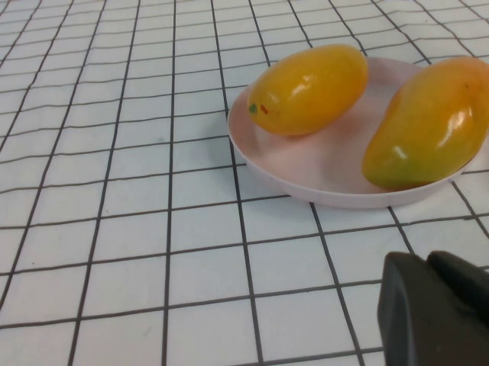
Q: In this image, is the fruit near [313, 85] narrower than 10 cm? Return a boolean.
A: True
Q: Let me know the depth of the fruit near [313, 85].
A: 32.0 cm
